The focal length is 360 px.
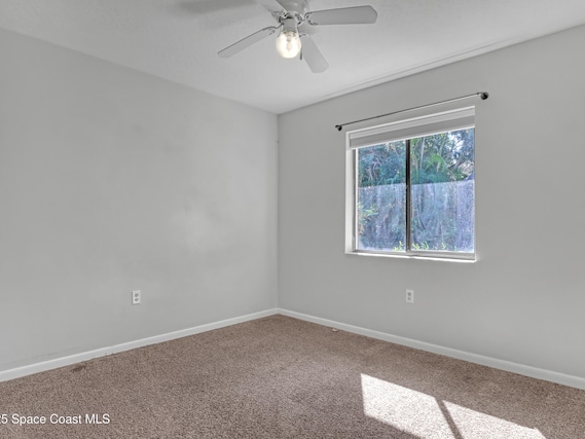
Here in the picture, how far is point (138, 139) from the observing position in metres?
3.12

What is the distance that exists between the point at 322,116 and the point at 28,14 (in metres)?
2.51

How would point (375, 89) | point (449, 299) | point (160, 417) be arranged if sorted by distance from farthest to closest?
point (375, 89)
point (449, 299)
point (160, 417)

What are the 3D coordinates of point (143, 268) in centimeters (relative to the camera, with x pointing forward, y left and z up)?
(313, 129, -43)

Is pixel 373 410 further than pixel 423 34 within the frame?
No

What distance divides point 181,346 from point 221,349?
35 cm

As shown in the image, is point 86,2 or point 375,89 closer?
point 86,2

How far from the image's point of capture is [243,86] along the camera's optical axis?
135 inches

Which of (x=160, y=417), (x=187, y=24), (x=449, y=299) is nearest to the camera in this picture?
(x=160, y=417)

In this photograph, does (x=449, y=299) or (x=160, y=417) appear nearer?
(x=160, y=417)

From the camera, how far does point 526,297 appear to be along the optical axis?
250cm

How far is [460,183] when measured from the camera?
2937 mm

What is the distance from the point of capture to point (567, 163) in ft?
7.73

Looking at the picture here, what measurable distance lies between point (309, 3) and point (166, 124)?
1770 millimetres

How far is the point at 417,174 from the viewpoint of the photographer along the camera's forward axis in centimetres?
321

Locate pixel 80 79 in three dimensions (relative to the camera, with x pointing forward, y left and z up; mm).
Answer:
(2781, 1618, 1069)

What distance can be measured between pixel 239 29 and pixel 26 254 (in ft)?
7.00

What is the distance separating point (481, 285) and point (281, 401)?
1.71 m

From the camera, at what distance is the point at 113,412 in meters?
2.02

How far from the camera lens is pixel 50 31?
8.14ft

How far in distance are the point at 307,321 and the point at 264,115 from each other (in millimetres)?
2373

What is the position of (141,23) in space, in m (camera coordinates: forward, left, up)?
(2.34, 0.97, 1.27)

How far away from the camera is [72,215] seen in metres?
2.74
